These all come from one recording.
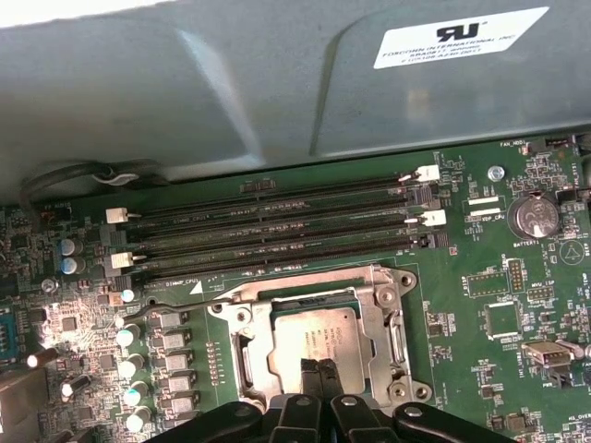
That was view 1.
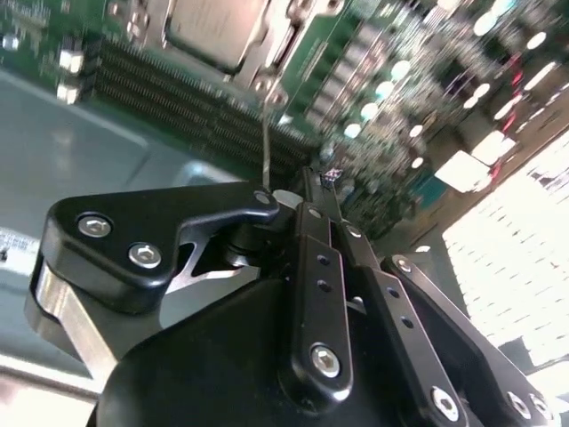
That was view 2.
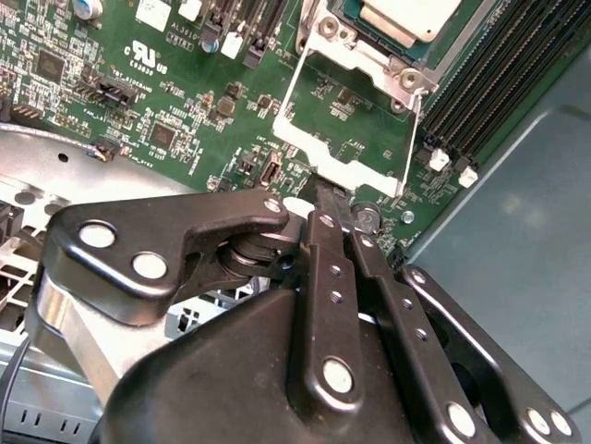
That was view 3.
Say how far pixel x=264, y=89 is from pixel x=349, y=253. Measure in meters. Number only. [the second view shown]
0.117

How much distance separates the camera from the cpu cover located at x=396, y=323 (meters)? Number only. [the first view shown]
0.174

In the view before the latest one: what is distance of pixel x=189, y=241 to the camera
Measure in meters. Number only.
0.092

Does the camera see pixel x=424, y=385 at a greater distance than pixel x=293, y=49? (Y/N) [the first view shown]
Y

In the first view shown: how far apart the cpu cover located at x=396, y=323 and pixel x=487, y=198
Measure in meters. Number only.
0.077

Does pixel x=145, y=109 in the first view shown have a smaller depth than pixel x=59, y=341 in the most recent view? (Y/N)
N

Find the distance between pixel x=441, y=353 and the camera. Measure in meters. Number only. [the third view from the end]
0.180

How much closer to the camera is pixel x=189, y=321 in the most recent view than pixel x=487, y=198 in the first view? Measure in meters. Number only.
0.031

